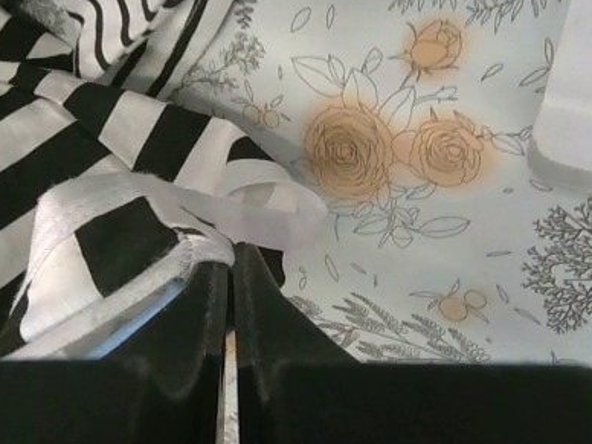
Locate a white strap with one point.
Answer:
(263, 209)

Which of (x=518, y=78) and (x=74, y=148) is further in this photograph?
(x=74, y=148)

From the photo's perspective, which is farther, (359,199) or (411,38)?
(359,199)

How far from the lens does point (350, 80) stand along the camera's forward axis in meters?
0.238

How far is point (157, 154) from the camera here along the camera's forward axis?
241mm

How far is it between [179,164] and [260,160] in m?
0.033

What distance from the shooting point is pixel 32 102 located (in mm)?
262

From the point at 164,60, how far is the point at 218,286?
18.8 cm

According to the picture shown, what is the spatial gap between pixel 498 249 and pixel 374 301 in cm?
6.2

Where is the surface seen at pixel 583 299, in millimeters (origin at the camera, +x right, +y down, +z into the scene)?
(103, 28, 227)

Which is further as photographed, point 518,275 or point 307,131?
point 307,131

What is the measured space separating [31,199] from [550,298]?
0.206 meters

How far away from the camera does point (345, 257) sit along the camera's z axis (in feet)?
0.895

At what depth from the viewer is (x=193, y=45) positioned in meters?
0.264

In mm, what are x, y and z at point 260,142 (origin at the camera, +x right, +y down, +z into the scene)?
(-17, -36, 272)

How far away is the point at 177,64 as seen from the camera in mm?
276

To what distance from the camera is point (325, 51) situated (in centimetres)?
23.8

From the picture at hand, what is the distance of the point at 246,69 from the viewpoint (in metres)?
0.260
